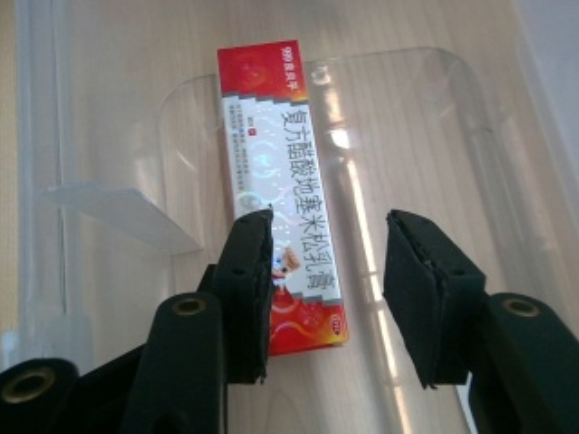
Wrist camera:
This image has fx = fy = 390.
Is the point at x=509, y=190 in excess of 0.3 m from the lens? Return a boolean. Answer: false
